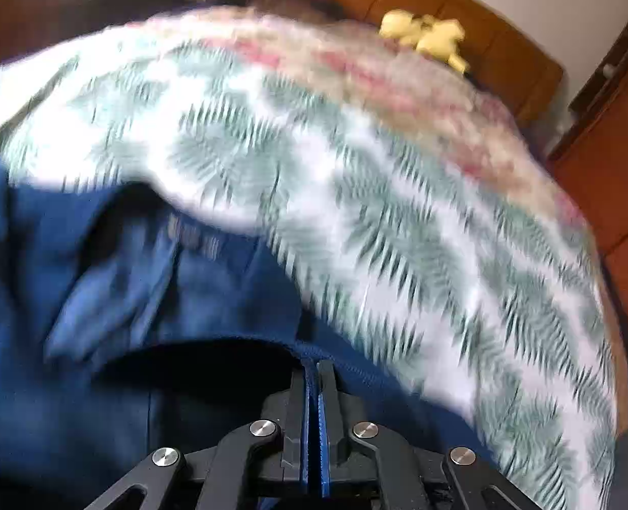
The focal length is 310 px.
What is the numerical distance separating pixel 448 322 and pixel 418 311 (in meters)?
0.036

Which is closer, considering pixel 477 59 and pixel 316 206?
pixel 316 206

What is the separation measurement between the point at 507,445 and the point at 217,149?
40.9 cm

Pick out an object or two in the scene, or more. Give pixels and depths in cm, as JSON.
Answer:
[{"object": "jacket", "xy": [39, 280], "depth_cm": 14.8}, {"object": "plush toy", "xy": [430, 37], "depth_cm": 113.0}, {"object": "bedspread", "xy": [369, 178], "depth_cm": 37.2}]

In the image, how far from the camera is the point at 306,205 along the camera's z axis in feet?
0.978

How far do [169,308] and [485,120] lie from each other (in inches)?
48.43

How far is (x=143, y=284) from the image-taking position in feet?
0.593

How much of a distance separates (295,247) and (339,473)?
20.7 centimetres

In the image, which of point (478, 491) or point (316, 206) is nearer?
point (478, 491)

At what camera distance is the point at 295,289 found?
0.682 ft

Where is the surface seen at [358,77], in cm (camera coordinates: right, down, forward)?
(11.1, -44.7, 68.8)

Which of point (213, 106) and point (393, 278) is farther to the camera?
point (213, 106)

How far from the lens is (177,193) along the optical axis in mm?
251

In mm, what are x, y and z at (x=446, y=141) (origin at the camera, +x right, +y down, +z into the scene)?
(279, -245, 594)

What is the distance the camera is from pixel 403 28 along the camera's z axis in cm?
112.7

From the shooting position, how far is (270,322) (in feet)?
0.613

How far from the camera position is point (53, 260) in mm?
159

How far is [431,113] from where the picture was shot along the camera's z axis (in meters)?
0.731
